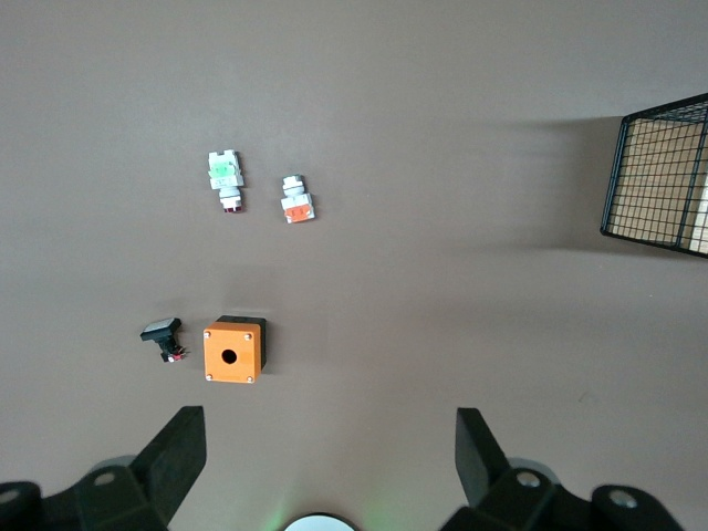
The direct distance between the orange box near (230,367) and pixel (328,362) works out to 14.3 centimeters.
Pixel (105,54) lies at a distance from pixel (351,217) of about 40.4 centimeters.
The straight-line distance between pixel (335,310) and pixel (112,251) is 34.6 centimeters.
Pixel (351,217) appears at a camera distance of 60.8 centimeters.
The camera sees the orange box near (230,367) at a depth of 60.2 centimeters.
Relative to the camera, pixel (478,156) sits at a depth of 58.3 centimeters.
